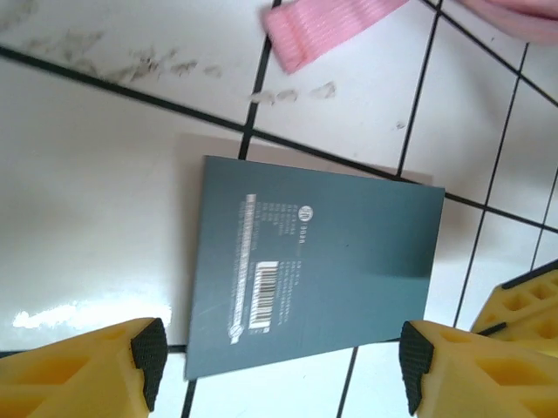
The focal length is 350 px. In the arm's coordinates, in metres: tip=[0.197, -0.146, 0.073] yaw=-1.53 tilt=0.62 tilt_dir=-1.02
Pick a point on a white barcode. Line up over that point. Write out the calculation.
White barcode: at (266, 295)
Where the gripper would land: (210, 275)
Offset right in the picture ≈ 0.025 m
Offset up in the picture ≈ -0.013 m
Picture right, in the arm's axes = (cos(yaw), sin(yaw)) = (cos(-1.53), sin(-1.53)) = (0.041, -0.999)
Picture up, in the arm's axes = (-sin(yaw), cos(yaw)) = (0.999, 0.041)
Move = offset right × picture right + offset up × picture up = 0.025 × (0.041, -0.999) + (-0.013) × (0.999, 0.041) = (-0.012, -0.026) m
Goal = tip + move = (0.197, -0.146) + (-0.012, -0.026) = (0.185, -0.172) m
Length of the move = √((-0.012)² + (-0.026)²) = 0.029 m
Already lined up (within 0.02 m)? 0.029 ≥ 0.02, so no
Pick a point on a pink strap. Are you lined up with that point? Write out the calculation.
Pink strap: at (323, 26)
Where the gripper would land: (210, 275)
Offset right in the picture ≈ 0.061 m
Offset up in the picture ≈ 0.107 m
Picture right, in the arm's axes = (cos(yaw), sin(yaw)) = (cos(-1.53), sin(-1.53)) = (0.041, -0.999)
Picture up, in the arm's axes = (-sin(yaw), cos(yaw)) = (0.999, 0.041)
Move = offset right × picture right + offset up × picture up = 0.061 × (0.041, -0.999) + 0.107 × (0.999, 0.041) = (0.109, -0.057) m
Goal = tip + move = (0.197, -0.146) + (0.109, -0.057) = (0.306, -0.203) m
Length of the move = √(0.109² + (-0.057)²) = 0.123 m
Lined up (within 0.02 m)? 0.123 ≥ 0.02, so no
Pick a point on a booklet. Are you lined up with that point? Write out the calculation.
Booklet: at (314, 270)
Where the gripper would land: (210, 275)
Offset right in the picture ≈ 0.051 m
Offset up in the picture ≈ -0.006 m
Picture right, in the arm's axes = (cos(yaw), sin(yaw)) = (cos(-1.53), sin(-1.53)) = (0.041, -0.999)
Picture up, in the arm's axes = (-sin(yaw), cos(yaw)) = (0.999, 0.041)
Move = offset right × picture right + offset up × picture up = 0.051 × (0.041, -0.999) + (-0.006) × (0.999, 0.041) = (-0.004, -0.051) m
Goal = tip + move = (0.197, -0.146) + (-0.004, -0.051) = (0.193, -0.197) m
Length of the move = √((-0.004)² + (-0.051)²) = 0.051 m
Lined up (within 0.02 m)? 0.051 ≥ 0.02, so no
